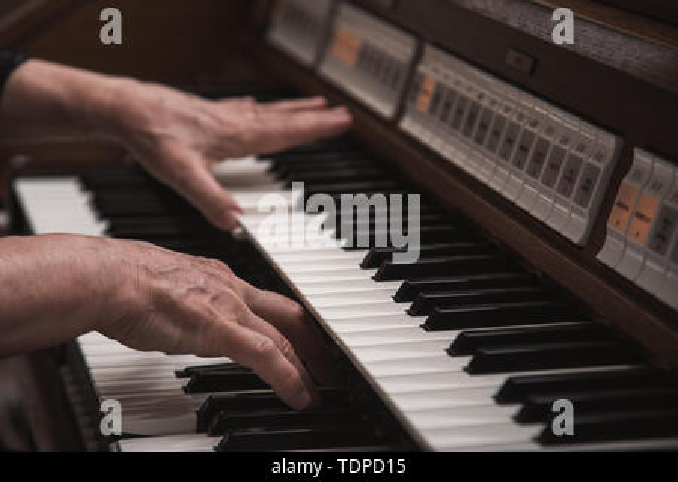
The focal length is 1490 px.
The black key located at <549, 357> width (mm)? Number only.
12
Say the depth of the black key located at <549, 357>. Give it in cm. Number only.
72.3
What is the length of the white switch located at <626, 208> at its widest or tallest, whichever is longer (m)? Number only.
0.059
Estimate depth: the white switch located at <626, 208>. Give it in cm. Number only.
74.1
